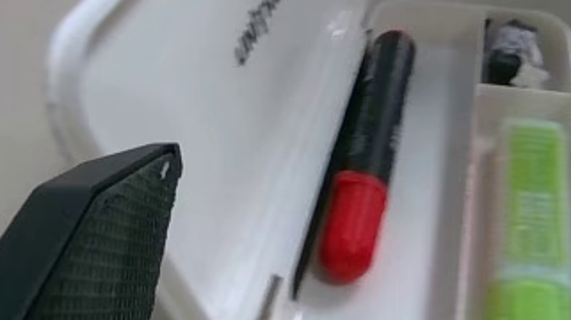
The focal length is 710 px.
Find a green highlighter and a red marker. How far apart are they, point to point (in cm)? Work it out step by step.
Green highlighter: at (534, 267), depth ≈ 18.6 cm
Red marker: at (365, 157), depth ≈ 21.5 cm
Offset across the image ≈ 5.3 cm
Depth offset = 21.5 − 18.6 = 2.9 cm
Total distance = √(offset across the image² + depth offset²) = √(5.3² + 2.9²) = 6.0 cm
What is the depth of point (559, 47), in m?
0.273
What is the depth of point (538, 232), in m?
0.196
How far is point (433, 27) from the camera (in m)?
0.291
